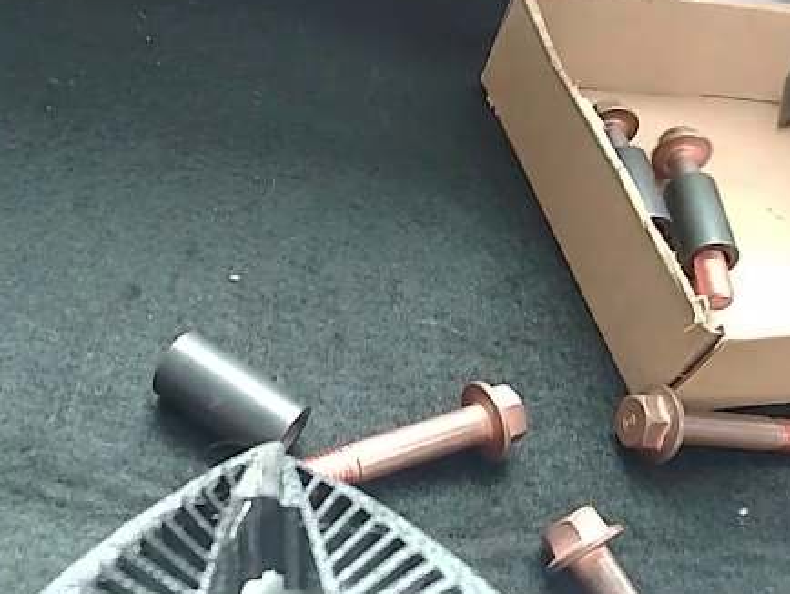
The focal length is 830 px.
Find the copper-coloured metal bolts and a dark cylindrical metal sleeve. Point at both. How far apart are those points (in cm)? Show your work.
Copper-coloured metal bolts: at (414, 441), depth ≈ 18.8 cm
Dark cylindrical metal sleeve: at (228, 390), depth ≈ 17.9 cm
Difference across the image ≈ 4.3 cm
Depth difference = 18.8 - 17.9 = 0.9 cm
Straight-line distance = sqrt(difference across the image^2 + depth difference^2) = sqrt(4.3^2 + 0.9^2) = 4.4 cm
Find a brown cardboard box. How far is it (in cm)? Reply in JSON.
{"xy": [581, 192], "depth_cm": 24.7}
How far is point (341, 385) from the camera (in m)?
0.201
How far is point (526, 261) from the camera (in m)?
0.247
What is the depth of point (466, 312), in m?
0.226
